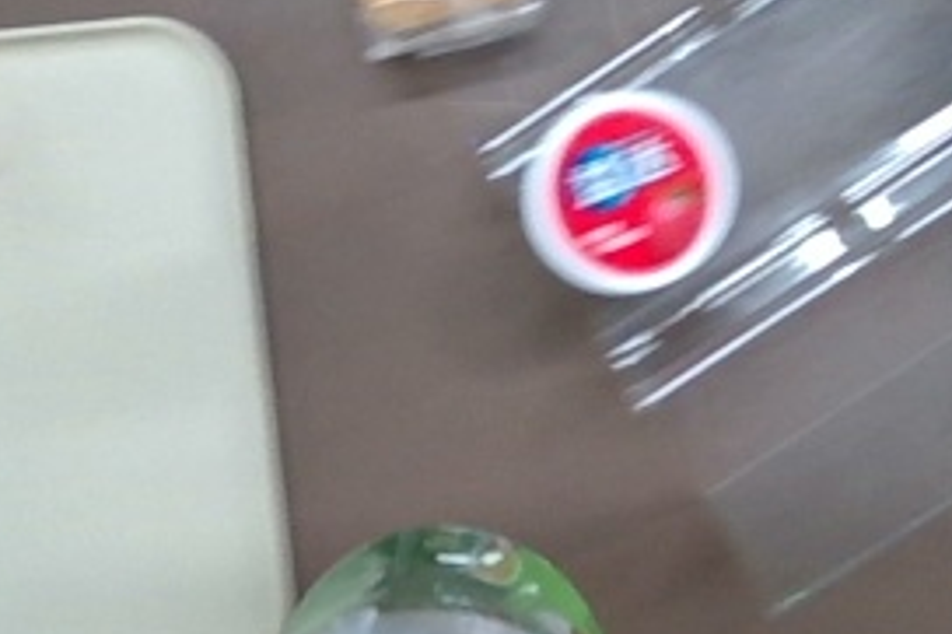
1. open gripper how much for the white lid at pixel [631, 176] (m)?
0.058 meters.
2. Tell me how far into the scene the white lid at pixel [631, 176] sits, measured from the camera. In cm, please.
36.3 centimeters.
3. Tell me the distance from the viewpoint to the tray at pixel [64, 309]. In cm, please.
53.6 centimeters.
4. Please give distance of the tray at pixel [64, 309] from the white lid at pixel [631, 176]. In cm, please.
27.6 centimeters.
